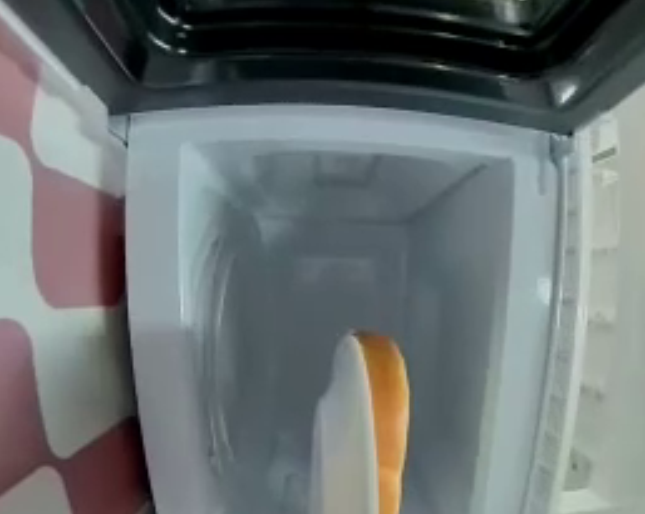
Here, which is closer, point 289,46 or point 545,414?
point 289,46

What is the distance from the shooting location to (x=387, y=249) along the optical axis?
0.450 meters

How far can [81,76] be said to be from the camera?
151mm

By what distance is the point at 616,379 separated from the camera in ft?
5.650

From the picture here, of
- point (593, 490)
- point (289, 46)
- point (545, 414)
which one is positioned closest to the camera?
point (289, 46)

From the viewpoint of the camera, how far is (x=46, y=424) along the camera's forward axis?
14.1 centimetres

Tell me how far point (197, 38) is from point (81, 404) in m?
0.175

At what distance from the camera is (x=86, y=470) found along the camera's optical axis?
16.2 centimetres

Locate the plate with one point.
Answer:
(337, 452)

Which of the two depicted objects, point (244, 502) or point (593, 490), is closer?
point (244, 502)

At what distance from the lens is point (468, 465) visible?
0.204m

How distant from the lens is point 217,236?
9.98 inches

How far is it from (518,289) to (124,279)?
23.0 cm

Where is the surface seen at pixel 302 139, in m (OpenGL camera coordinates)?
(-0.011, 0.062, -0.204)

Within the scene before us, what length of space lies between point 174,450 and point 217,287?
10.4 cm

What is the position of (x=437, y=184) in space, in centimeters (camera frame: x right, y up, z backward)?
(8.5, 5.7, -28.4)

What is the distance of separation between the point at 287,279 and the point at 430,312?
179mm

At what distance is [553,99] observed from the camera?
15.7 centimetres
